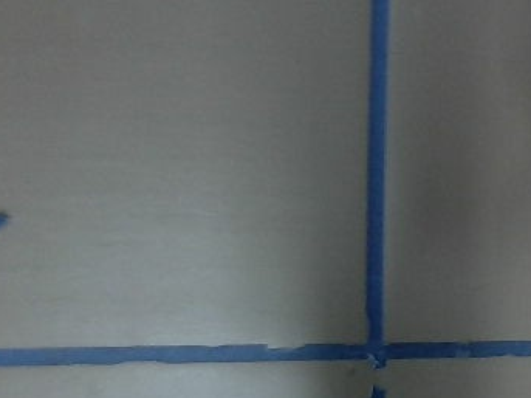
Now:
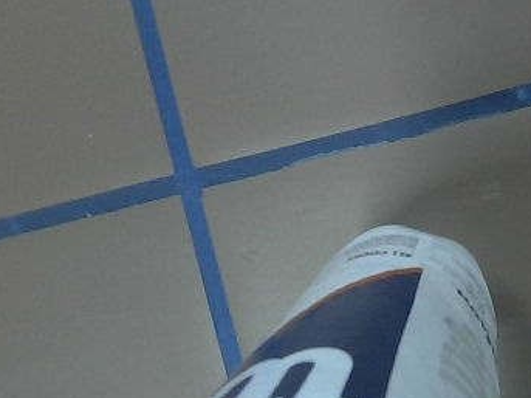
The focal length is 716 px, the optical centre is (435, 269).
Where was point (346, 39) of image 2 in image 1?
out of view
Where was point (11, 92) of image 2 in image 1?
out of view
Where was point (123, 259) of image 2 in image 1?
out of view
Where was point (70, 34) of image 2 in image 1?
out of view
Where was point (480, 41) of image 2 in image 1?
out of view
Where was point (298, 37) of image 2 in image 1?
out of view
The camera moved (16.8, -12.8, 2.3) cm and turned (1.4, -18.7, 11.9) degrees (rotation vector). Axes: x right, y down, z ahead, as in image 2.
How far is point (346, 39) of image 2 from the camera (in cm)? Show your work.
Match in image 1: out of view, so can't triangulate
Depth by eye ≈ 33.1 cm
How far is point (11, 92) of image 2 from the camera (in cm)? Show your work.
Match in image 1: out of view, so can't triangulate
Depth by eye ≈ 35.5 cm
